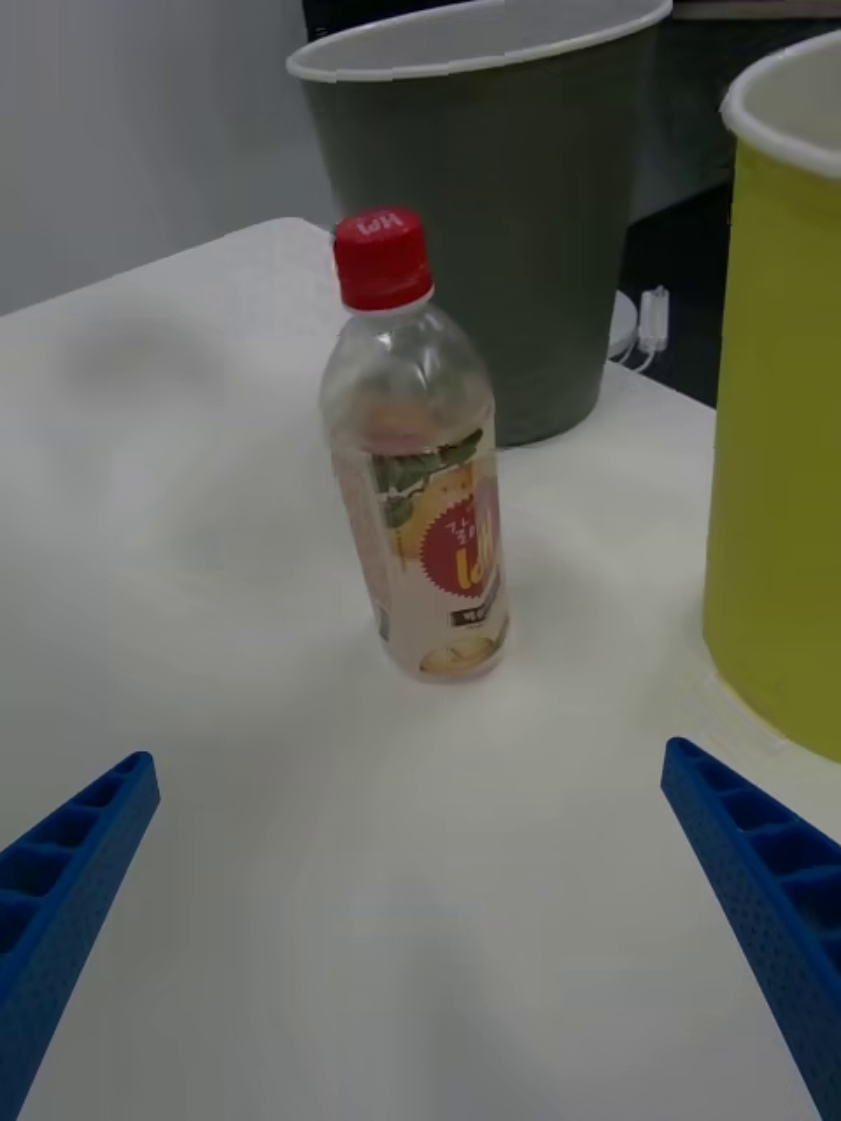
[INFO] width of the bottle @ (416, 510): 0.063 m
